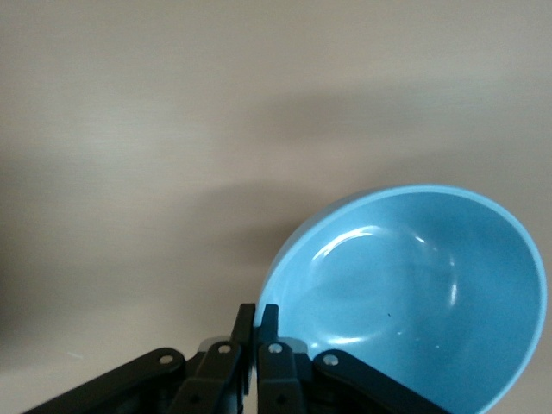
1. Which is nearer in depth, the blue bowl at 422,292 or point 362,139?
The blue bowl at 422,292 is in front.
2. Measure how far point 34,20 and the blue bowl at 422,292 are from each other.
28.9 cm
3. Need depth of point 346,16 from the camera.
It's roughly 22.2 cm from the lens.
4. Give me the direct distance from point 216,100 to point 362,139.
It's about 10.7 cm.
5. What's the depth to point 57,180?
It's about 23.2 cm away.
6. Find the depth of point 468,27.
22.9 cm or so.
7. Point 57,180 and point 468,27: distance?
My estimate is 30.5 cm.
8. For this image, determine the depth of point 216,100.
Somewhere near 22.8 cm.
